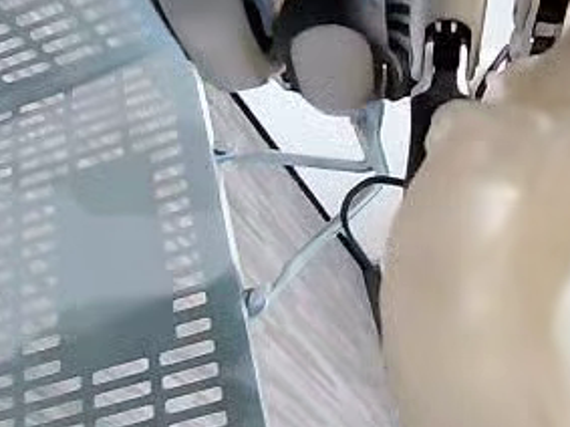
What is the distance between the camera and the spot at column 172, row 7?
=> roughly 0.087 m
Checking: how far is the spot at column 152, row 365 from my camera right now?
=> roughly 0.387 m
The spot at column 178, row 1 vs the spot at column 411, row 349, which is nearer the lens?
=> the spot at column 411, row 349
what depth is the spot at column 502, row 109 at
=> roughly 0.063 m
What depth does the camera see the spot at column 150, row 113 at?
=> roughly 0.443 m
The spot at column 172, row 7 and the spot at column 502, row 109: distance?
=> roughly 0.048 m
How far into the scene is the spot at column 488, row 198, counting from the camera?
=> roughly 0.059 m
